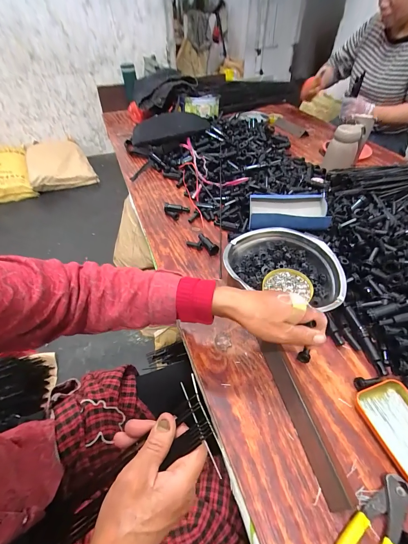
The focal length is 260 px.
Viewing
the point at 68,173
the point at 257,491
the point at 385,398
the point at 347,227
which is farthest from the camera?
the point at 68,173

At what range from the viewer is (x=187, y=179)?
811 millimetres

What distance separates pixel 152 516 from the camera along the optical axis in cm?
21.2

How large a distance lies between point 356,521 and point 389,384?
6.81 inches

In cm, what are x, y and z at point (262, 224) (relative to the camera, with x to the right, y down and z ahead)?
(12.5, -10.2, 55.6)

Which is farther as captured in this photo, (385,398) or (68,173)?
(68,173)

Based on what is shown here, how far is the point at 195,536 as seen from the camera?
0.386m

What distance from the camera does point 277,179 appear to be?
2.221ft

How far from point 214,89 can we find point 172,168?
786mm

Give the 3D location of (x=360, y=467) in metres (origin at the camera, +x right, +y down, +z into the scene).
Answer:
(0.190, 0.237, 0.315)

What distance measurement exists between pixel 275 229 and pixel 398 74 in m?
1.234

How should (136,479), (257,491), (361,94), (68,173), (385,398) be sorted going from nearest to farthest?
(136,479)
(257,491)
(385,398)
(361,94)
(68,173)

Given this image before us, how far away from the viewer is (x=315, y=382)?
1.271ft

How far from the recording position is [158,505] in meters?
0.216

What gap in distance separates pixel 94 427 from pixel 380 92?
5.437 feet

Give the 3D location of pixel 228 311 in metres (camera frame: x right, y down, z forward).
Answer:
(0.030, 0.048, 0.315)

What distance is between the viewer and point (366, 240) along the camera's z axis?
503mm

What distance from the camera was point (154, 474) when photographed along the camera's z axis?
0.234 metres

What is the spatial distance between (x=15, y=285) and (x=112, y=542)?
239mm

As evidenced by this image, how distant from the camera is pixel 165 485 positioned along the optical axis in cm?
22.7

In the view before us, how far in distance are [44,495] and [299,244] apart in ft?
1.833

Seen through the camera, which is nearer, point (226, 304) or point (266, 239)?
point (226, 304)

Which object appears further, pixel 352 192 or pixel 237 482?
pixel 352 192
